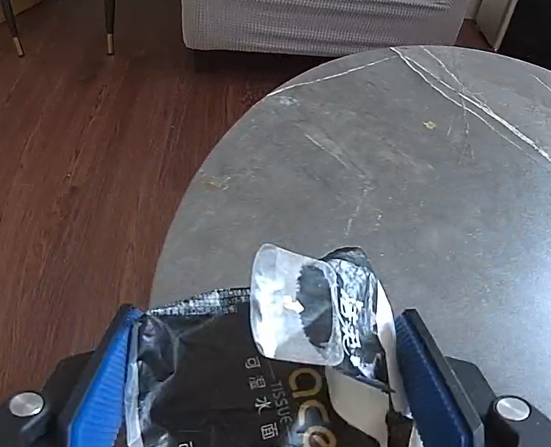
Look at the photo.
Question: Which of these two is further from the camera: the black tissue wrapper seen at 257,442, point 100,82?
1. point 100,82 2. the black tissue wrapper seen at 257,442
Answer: 1. point 100,82

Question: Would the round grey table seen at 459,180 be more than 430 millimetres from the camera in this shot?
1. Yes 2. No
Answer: 2. No

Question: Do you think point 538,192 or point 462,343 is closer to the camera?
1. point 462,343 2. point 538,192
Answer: 1. point 462,343

